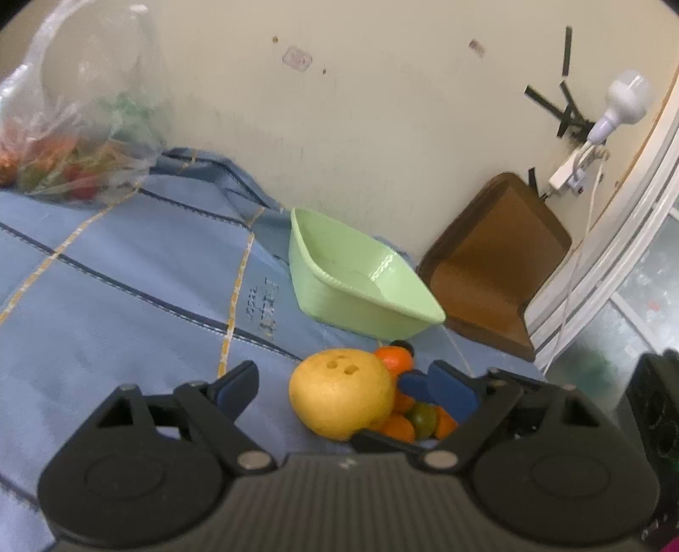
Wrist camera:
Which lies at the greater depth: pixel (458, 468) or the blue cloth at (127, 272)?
blue cloth at (127, 272)

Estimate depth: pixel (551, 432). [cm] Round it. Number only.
6

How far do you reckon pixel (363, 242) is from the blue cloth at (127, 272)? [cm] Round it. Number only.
30

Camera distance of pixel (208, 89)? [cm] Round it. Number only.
31

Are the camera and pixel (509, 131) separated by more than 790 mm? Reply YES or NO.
NO.

